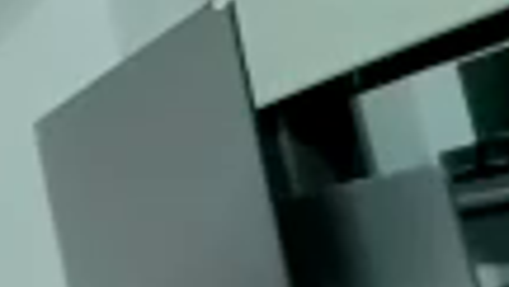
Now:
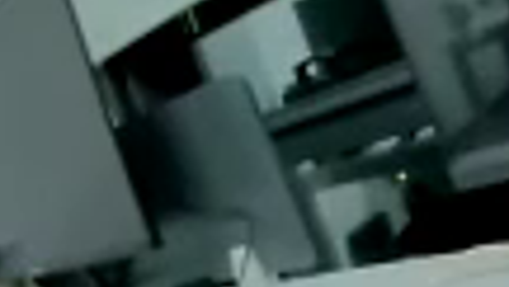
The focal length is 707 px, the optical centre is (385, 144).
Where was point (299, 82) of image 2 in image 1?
[475, 161]
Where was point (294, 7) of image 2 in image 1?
[462, 70]
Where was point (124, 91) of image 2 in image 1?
[278, 147]
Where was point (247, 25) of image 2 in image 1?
[412, 85]
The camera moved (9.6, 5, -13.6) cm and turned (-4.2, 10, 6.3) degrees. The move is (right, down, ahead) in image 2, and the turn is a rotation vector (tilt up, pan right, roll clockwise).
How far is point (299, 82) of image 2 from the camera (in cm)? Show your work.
Same point in image 1: (475, 161)
Lens distortion: small
Without the rotation = (475, 161) rotated by (4.2, -10, -6.3) degrees = (350, 106)
Shift in x = 350 - 299 = 51 px
Pixels from centre = 350 - 385 = -35 px
Depth = (focal length * move right - pixels from centre * move ahead) / shift = (707 * 9.6 - (-35) * (-13.6)) / 51 = (6787.2 - 476) / 51 = 6311.2 / 51 = 123.7 cm
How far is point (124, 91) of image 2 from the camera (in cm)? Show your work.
Same point in image 1: (278, 147)
Lens distortion: too large to triangulate
Estimated depth: about 140.6 cm
